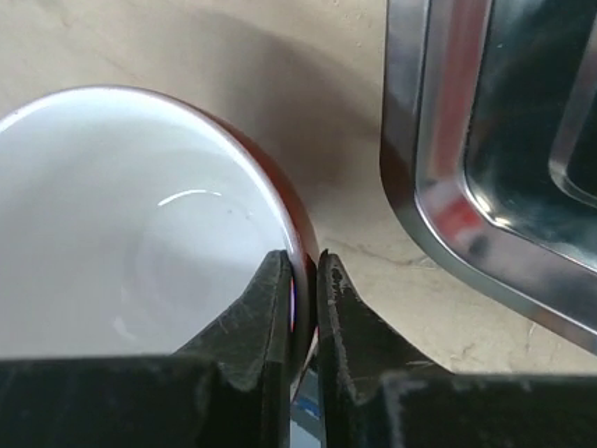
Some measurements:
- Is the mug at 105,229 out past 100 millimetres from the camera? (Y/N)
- Y
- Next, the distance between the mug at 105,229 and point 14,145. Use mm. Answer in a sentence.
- The vector from the mug at 105,229 to point 14,145 has a length of 52 millimetres.
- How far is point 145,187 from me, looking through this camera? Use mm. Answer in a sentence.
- The camera's distance to point 145,187 comes out to 201 millimetres.
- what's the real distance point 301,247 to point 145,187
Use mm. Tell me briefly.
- Straight-line distance, point 301,247 to point 145,187: 92 millimetres.
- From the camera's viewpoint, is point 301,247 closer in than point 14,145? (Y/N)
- Y
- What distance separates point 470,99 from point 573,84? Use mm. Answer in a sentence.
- The segment joining point 470,99 and point 573,84 has a length of 25 millimetres.
